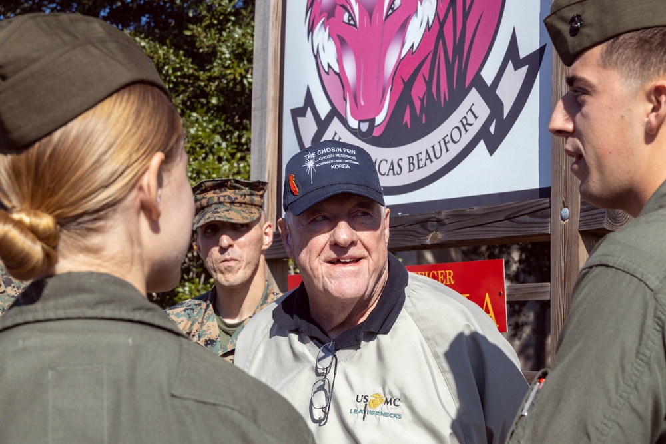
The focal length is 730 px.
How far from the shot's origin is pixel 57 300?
1.16 m

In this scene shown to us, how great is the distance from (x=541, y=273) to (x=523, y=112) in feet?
17.1

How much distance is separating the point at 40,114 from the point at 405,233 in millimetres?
2339

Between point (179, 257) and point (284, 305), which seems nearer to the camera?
point (179, 257)

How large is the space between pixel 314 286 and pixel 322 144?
518mm

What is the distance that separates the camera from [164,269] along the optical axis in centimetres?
135

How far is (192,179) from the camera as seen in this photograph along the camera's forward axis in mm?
6828

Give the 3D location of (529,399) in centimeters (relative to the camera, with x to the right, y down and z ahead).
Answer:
(36, 33, 135)

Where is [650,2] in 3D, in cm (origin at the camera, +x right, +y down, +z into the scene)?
(61, -42, 142)

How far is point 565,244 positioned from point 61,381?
6.82 ft

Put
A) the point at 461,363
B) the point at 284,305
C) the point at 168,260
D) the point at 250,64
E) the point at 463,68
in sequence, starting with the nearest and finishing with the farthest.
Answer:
1. the point at 168,260
2. the point at 461,363
3. the point at 284,305
4. the point at 463,68
5. the point at 250,64

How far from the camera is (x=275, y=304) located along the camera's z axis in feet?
9.07

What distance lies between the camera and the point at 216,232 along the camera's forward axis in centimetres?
418

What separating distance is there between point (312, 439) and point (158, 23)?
783 centimetres

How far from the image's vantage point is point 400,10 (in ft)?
11.3

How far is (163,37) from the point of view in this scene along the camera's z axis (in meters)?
7.81

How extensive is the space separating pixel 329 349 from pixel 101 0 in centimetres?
677

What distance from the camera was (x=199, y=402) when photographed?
112cm

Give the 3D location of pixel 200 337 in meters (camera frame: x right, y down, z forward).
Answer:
(-0.70, 0.61, 3.89)

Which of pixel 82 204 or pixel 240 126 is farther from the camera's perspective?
pixel 240 126

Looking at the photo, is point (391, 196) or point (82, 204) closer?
point (82, 204)

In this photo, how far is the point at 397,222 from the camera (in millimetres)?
3365

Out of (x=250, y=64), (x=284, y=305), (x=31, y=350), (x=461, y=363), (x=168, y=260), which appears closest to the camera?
(x=31, y=350)
